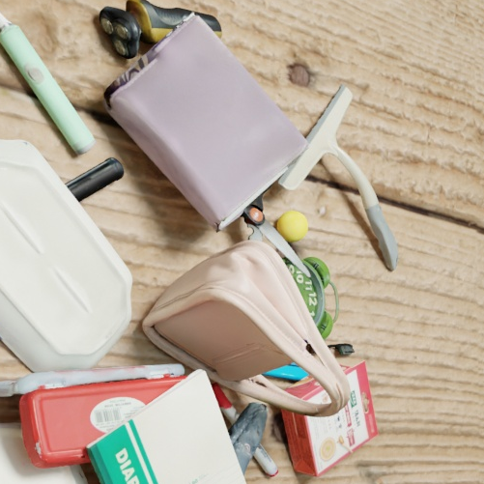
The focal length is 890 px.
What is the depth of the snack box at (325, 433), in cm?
115.0
